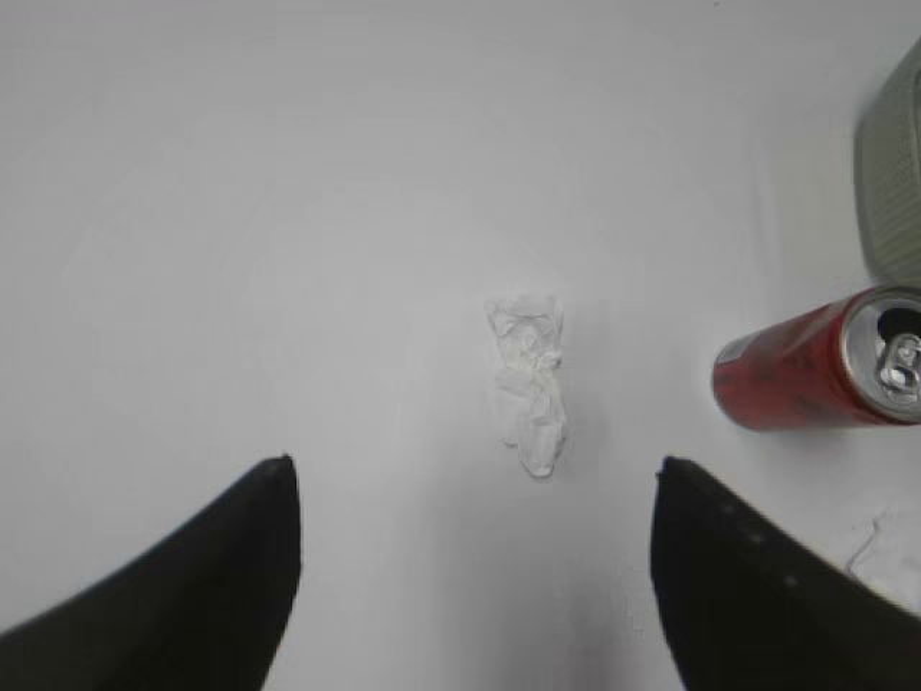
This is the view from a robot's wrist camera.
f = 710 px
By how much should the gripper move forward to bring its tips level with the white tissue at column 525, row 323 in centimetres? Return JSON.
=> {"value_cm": 27.4}
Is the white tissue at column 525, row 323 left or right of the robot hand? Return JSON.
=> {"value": "right"}
